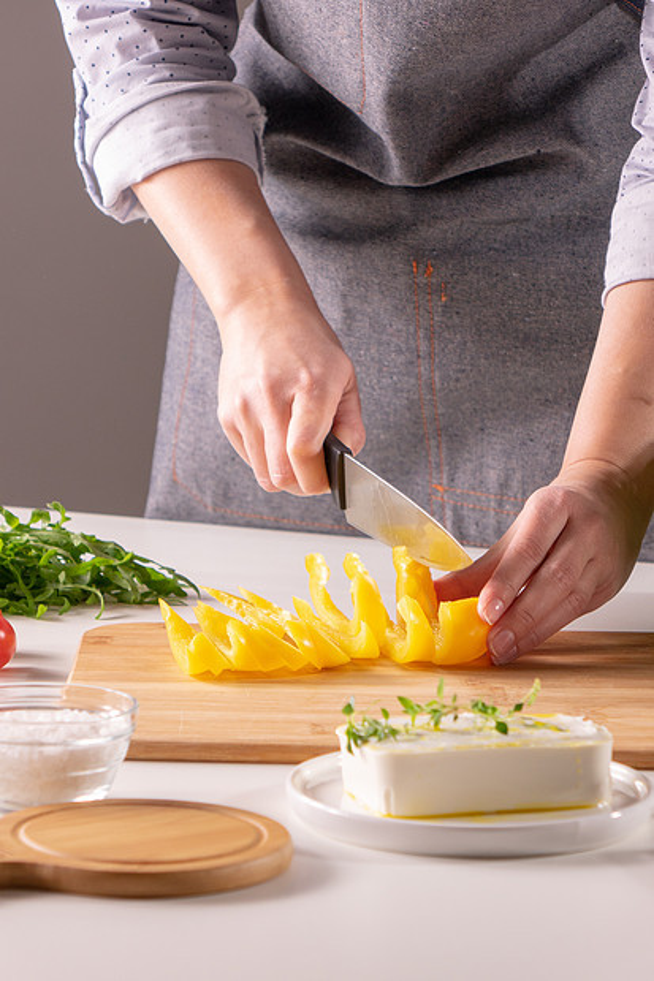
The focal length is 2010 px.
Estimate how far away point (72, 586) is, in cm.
116.7
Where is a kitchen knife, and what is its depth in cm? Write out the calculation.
Location: (388, 511)
Opposite edges: (325, 459), (458, 568)
Apparent size = sqrt((458 - 325)^2 + (568 - 459)^2) = 172 px
True size: about 9.8 cm
Distance = focal length * true size / apparent size = 2010 * 9.8 / 172 = 114.5 cm
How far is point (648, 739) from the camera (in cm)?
91.3
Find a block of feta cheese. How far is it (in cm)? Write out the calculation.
Location: (480, 766)
Opposite edges: (344, 776), (610, 760)
Apparent size = sqrt((610 - 344)^2 + (776 - 760)^2) = 266 px
True size: about 10.4 cm
Distance = focal length * true size / apparent size = 2010 * 10.4 / 266 = 78.6 cm
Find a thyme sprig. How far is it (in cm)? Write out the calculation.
Location: (431, 715)
Opposite edges: (346, 727), (532, 703)
Apparent size = sqrt((532 - 346)^2 + (727 - 703)^2) = 188 px
True size: about 7.6 cm
Distance = focal length * true size / apparent size = 2010 * 7.6 / 188 = 81.3 cm
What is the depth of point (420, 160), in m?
1.460
